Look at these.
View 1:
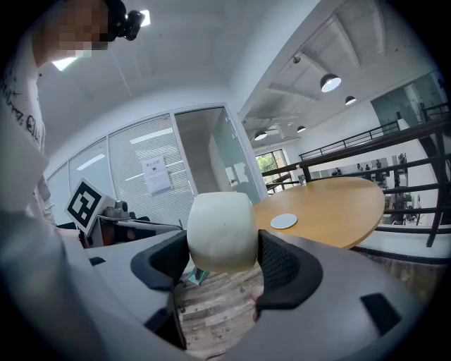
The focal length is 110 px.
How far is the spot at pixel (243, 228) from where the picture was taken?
2.9 inches.
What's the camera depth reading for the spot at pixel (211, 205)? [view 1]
3.2 inches.
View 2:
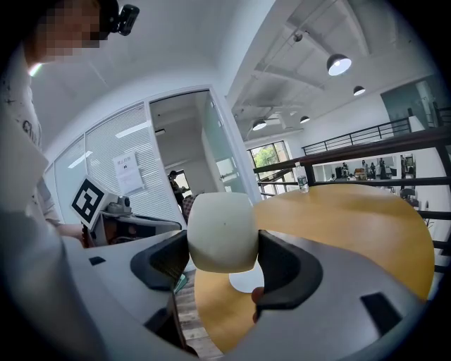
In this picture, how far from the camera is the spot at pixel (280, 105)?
160.6 inches.
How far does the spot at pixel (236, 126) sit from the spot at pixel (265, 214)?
46.9 inches.
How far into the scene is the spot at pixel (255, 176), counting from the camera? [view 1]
65.1 inches.
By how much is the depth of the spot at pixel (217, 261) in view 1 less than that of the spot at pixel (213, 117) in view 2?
56.9 inches.
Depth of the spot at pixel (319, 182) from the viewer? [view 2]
26.1 inches.
